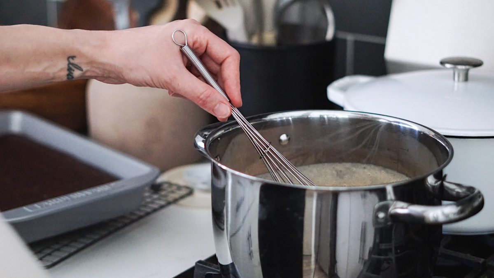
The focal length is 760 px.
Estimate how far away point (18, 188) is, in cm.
92.6
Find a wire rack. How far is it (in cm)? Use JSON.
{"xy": [108, 227], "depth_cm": 87.1}
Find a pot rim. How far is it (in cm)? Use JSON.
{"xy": [316, 113], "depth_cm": 71.5}
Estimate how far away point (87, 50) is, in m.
0.716
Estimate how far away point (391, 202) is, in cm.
57.3
